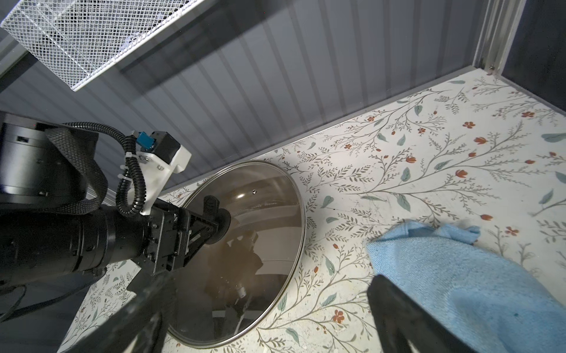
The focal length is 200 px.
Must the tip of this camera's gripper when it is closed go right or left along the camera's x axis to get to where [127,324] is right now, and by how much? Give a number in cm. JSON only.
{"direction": "left", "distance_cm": 4.6}

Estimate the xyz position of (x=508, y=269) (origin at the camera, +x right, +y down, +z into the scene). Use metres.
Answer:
(0.257, 0.098, 0.217)

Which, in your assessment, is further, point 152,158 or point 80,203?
point 152,158

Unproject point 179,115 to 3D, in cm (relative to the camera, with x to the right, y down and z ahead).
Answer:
(-25.2, -14.4, 53.2)

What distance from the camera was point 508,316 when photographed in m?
0.205

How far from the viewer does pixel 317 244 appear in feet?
1.209

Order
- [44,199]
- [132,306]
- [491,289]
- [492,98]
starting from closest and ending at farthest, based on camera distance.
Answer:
[132,306], [44,199], [491,289], [492,98]

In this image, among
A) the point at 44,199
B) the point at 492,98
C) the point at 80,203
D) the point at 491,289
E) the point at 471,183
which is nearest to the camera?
the point at 44,199

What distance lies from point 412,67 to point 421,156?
213 millimetres

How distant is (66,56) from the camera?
32.5 centimetres

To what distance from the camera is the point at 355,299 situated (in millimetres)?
294

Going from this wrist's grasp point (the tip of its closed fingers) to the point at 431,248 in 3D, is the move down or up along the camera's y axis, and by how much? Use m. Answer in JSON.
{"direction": "down", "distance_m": 0.039}

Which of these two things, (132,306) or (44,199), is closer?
(132,306)

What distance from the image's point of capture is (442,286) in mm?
212

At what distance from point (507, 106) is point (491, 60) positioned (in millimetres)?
127

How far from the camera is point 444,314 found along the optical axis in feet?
0.656

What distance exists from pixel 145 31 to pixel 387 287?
0.415 metres

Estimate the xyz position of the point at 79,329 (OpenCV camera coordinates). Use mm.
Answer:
(-490, 370, 499)

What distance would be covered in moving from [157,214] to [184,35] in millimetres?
361

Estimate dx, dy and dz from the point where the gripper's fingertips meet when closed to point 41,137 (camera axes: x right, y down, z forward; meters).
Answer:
(-0.167, -0.075, 0.046)

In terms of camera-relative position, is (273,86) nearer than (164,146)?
No

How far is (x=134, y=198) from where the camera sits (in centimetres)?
19.3

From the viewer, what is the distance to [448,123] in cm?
39.6

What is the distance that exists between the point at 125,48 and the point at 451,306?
1.747ft

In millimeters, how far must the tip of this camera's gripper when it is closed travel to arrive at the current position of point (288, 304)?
281

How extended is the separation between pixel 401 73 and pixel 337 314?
0.489 m

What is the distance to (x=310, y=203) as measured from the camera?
42.8cm
